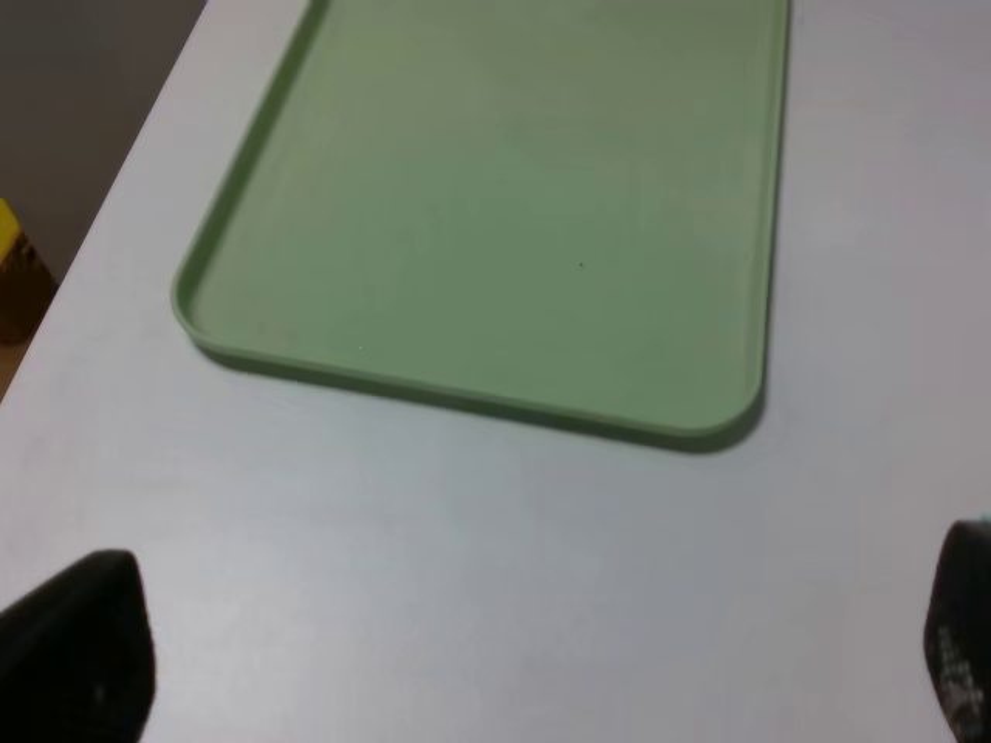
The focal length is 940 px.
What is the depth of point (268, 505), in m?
0.362
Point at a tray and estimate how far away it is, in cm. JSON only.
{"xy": [511, 393], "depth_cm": 38.7}
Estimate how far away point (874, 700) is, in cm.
10.8
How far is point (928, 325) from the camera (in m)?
0.412
